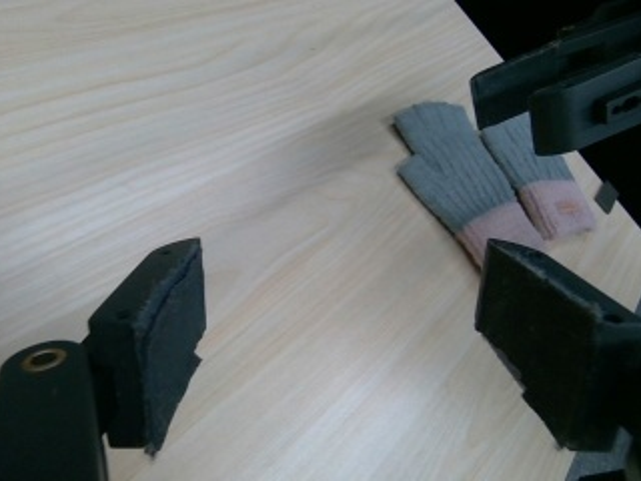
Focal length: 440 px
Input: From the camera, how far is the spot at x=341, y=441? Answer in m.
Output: 0.230 m.
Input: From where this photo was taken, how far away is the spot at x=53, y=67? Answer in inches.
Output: 9.3 in.
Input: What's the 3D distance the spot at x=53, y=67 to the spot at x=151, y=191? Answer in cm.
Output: 9.0 cm.
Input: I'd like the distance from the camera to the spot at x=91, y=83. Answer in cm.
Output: 24.3 cm.
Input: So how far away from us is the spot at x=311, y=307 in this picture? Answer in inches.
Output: 10.0 in.
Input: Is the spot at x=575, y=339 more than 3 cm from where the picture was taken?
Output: Yes.
